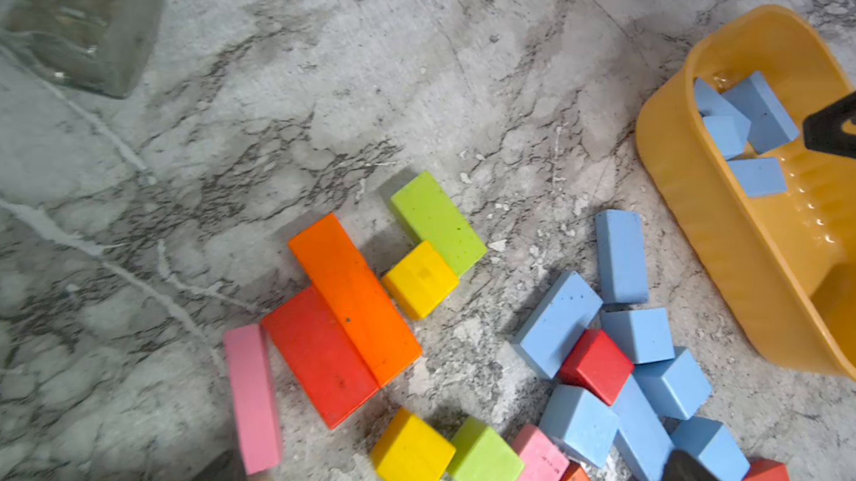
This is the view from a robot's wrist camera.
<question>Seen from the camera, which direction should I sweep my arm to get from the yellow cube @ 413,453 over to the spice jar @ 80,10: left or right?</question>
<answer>left</answer>
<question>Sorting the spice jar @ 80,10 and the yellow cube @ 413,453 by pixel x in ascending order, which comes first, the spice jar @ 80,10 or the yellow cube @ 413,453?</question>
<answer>the spice jar</answer>
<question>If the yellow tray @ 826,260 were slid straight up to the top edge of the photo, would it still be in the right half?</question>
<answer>yes</answer>
